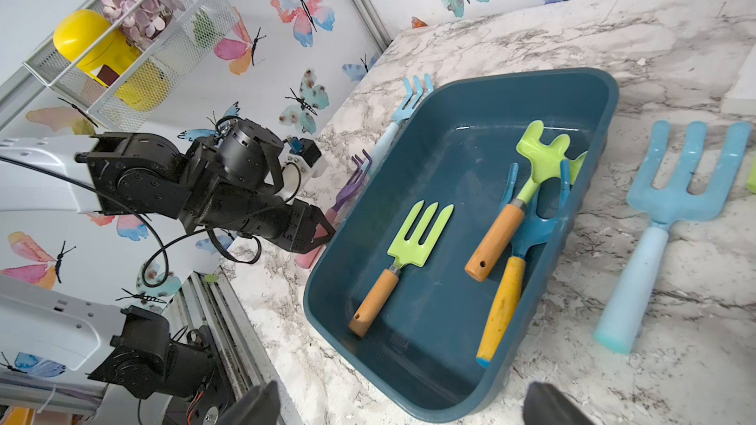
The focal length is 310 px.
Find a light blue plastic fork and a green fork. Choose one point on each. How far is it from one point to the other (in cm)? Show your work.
Light blue plastic fork: at (670, 204), depth ≈ 27.1 cm
Green fork: at (410, 253), depth ≈ 39.5 cm
Gap in the image plane ≈ 22.4 cm
Depth gap = 39.5 - 27.1 = 12.4 cm
Distance = sqrt(gap in the image plane^2 + depth gap^2) = sqrt(22.4^2 + 12.4^2) = 25.6 cm
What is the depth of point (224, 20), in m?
0.519
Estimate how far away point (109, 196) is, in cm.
28.3
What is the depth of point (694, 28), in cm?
35.6
